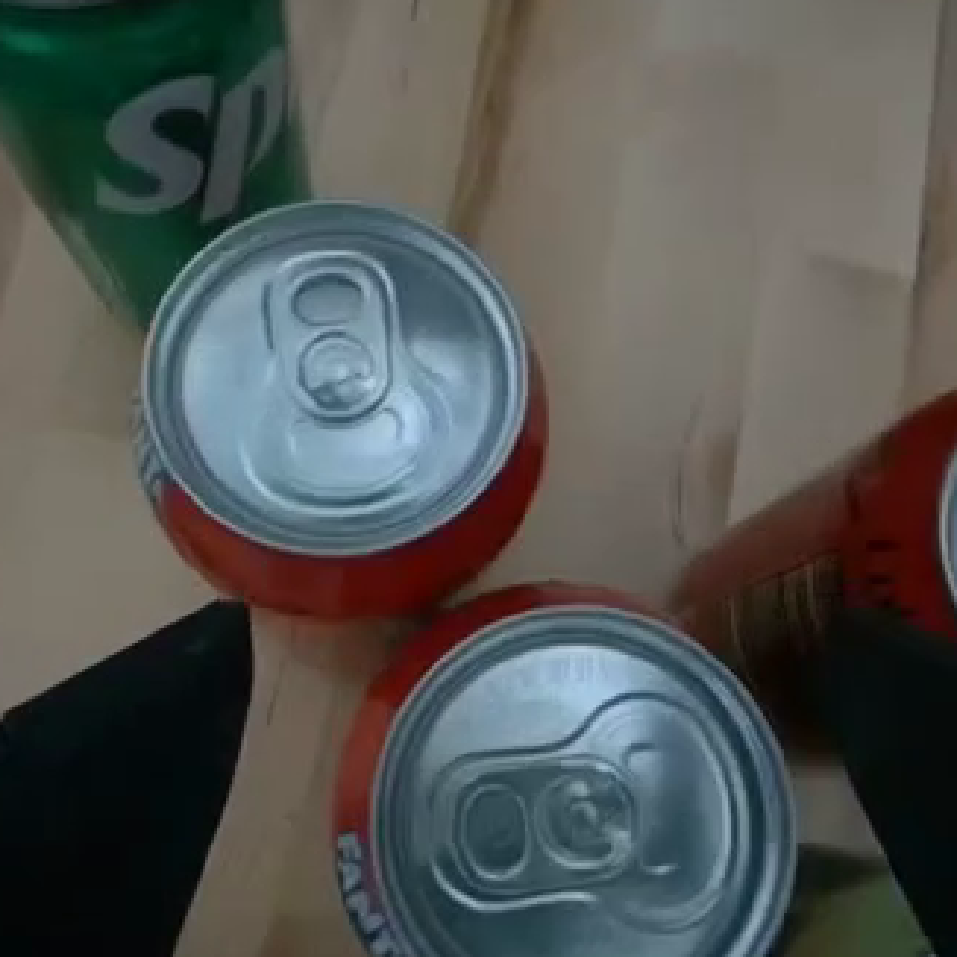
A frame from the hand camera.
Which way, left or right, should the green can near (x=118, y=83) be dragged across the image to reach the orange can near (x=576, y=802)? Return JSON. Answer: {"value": "right"}
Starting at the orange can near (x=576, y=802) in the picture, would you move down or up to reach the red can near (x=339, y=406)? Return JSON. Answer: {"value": "up"}
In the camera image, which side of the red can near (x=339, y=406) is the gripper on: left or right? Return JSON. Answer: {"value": "right"}
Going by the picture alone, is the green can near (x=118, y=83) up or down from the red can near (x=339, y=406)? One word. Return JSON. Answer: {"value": "up"}
